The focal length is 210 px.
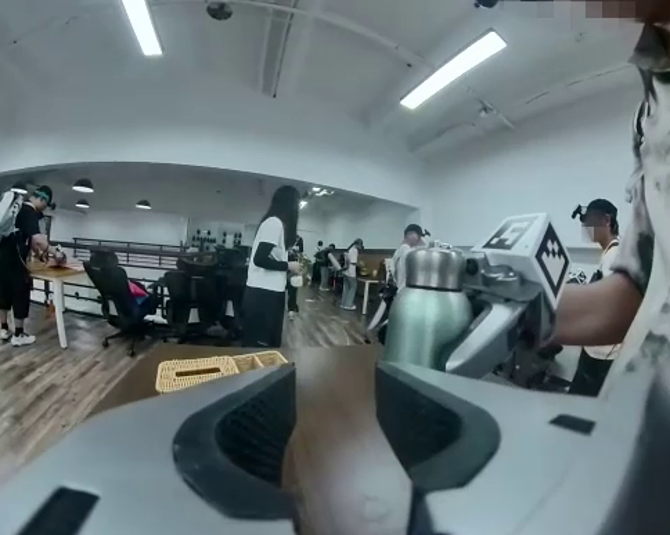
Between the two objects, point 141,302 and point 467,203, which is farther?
point 467,203

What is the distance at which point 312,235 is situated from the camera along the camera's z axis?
5.779 m

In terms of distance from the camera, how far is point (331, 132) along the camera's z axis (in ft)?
10.095

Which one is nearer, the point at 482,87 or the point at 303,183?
the point at 482,87

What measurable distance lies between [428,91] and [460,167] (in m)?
1.765

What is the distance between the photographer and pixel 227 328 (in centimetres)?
203.2

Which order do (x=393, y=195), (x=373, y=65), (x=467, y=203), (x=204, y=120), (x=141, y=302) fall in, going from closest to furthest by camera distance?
(x=141, y=302), (x=373, y=65), (x=204, y=120), (x=467, y=203), (x=393, y=195)

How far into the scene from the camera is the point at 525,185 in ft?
6.833

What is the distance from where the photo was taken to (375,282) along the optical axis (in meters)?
4.806

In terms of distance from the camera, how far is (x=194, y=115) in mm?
2351

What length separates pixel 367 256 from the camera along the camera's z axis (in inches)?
220.77

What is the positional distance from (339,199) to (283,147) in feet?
9.238

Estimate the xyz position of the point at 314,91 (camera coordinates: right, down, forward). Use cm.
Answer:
(-31.4, -272.6, 264.3)

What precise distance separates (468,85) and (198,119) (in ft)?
12.307

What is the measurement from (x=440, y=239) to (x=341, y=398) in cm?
362.0

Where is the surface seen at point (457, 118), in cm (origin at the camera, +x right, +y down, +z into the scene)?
(190.4, -230.5, 253.1)

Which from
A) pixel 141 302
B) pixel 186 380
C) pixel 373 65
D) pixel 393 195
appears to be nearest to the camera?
pixel 186 380

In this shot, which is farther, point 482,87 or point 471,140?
point 471,140

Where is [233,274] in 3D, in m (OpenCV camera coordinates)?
(-0.971, 0.071, 1.889)

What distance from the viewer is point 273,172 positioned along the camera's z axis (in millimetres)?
2863

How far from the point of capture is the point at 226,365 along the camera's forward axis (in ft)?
1.520

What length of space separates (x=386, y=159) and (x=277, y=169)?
1953 mm

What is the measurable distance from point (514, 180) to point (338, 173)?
8.610 ft
